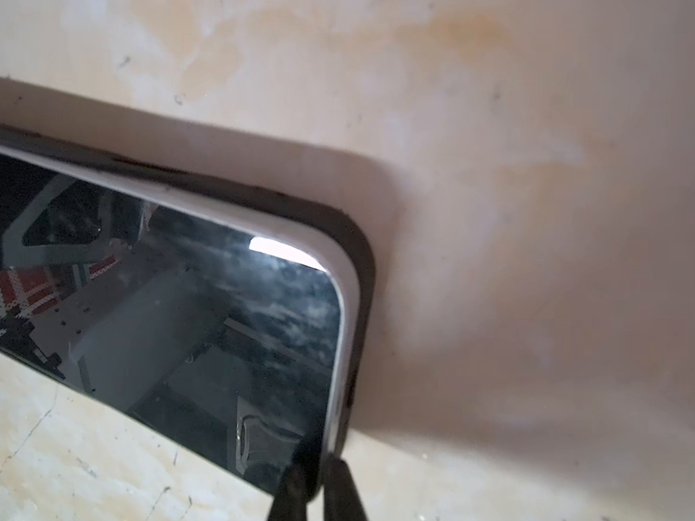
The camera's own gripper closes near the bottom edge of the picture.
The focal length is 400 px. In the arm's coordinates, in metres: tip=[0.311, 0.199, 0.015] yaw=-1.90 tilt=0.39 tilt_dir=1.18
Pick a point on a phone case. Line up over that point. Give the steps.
Phone case: at (361, 301)
Going straight down, the gripper lands at: (333, 443)
Offset right in the picture ≈ 0.008 m
Offset up in the picture ≈ 0.048 m
Picture right, in the arm's axes = (cos(yaw), sin(yaw)) = (cos(-1.90), sin(-1.90)) = (-0.323, -0.946)
Picture up, in the arm's axes = (-sin(yaw), cos(yaw)) = (0.946, -0.323)
Move = offset right × picture right + offset up × picture up = 0.008 × (-0.323, -0.946) + 0.048 × (0.946, -0.323) = (0.043, -0.023) m
Goal = tip + move = (0.311, 0.199) + (0.043, -0.023) = (0.354, 0.176) m
Distance to move = √(0.043² + (-0.023)²) = 0.049 m
Lined up to begin with (within 0.02 m)? 0.049 ≥ 0.02, so no
